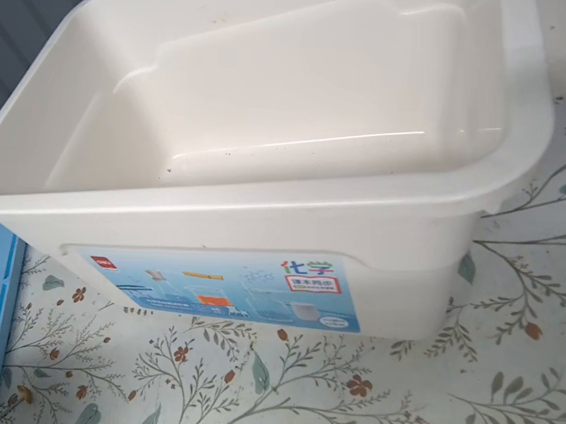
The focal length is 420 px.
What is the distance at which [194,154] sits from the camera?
1.518ft

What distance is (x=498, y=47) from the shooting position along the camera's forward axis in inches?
7.77

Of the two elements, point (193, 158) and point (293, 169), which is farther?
point (193, 158)

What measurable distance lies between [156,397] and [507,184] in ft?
0.898

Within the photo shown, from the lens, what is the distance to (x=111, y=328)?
35.8cm

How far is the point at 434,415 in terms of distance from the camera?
0.270 meters

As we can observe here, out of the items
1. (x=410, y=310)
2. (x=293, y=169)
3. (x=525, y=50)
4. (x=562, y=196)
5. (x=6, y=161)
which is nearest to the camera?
(x=525, y=50)

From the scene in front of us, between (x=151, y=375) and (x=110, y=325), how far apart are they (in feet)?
0.233

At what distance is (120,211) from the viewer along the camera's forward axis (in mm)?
189

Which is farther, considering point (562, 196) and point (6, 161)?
point (562, 196)

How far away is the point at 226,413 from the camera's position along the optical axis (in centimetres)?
29.3

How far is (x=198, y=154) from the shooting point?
46.1cm

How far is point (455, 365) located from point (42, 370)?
338 millimetres

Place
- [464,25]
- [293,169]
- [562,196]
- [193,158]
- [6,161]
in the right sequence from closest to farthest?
[6,161] < [464,25] < [562,196] < [293,169] < [193,158]

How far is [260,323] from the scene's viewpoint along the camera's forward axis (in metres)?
0.330

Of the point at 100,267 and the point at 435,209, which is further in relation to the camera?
the point at 100,267

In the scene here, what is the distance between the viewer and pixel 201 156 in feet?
1.510

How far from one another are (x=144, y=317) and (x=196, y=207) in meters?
0.221

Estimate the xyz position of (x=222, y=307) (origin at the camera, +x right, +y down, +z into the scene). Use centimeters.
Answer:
(-4.7, 6.7, 30.3)

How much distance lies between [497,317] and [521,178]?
0.572 feet

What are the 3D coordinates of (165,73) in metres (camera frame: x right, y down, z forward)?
(-0.115, -0.123, 0.400)

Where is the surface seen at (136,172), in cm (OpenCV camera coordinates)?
(-15.3, -3.8, 41.7)

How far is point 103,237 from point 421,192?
0.585 feet
